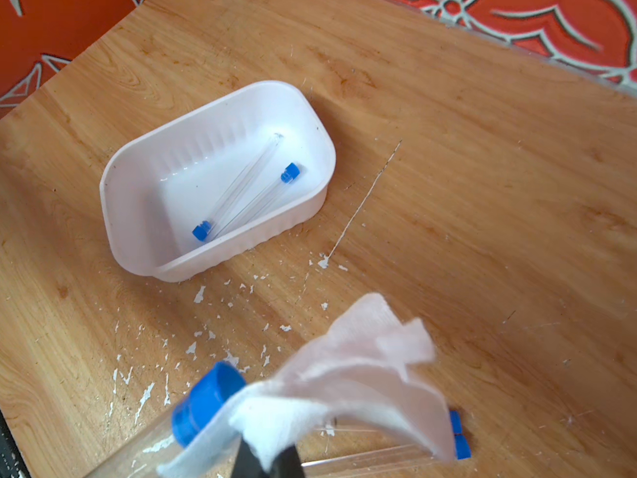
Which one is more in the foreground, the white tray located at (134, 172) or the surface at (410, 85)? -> The white tray located at (134, 172) is nearer.
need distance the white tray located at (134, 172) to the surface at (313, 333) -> ~10.8 inches
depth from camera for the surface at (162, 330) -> It's 13.2 inches away.
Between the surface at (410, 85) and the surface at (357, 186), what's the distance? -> Just about 6.2 inches.
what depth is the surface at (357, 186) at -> That's 15.7 inches.
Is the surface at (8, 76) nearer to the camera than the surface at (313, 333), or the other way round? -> Should be the surface at (313, 333).
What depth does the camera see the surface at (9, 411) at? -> I'd estimate 11.8 inches.
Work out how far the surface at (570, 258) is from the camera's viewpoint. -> 14.0 inches.
